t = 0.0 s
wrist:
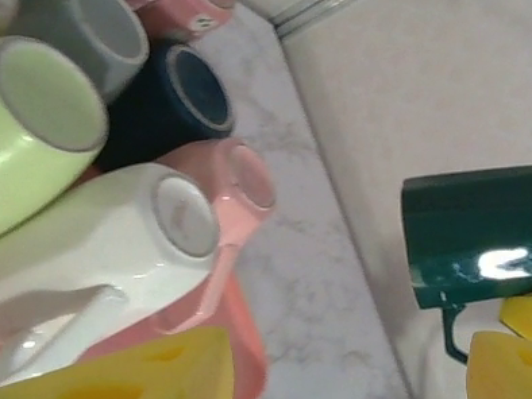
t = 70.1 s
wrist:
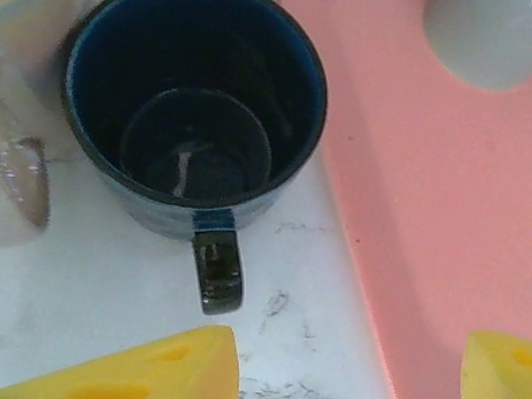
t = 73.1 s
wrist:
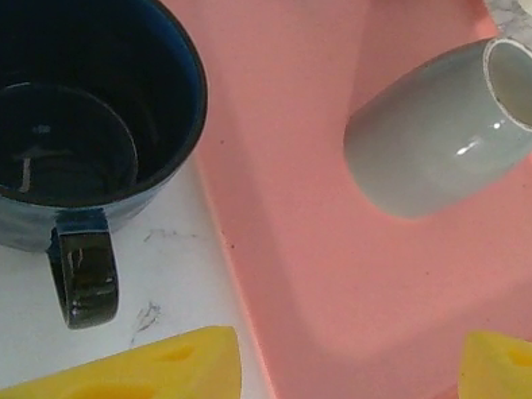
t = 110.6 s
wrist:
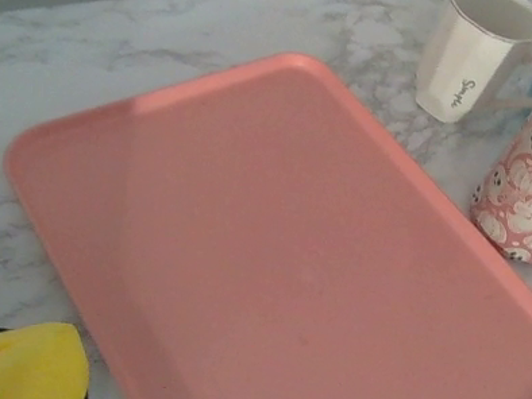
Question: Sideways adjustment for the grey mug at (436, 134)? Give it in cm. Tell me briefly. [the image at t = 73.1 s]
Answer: Roughly 4.0 centimeters right.

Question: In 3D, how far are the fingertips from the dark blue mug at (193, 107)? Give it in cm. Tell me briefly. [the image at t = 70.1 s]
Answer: About 19.6 centimeters from the dark blue mug at (193, 107).

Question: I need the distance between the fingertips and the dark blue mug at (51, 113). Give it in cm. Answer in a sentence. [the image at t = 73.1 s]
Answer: It measures 20.3 centimeters.

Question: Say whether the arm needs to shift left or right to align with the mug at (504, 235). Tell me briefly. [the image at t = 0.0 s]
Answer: Should be right.

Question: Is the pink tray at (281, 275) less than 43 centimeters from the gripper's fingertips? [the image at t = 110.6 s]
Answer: Yes.

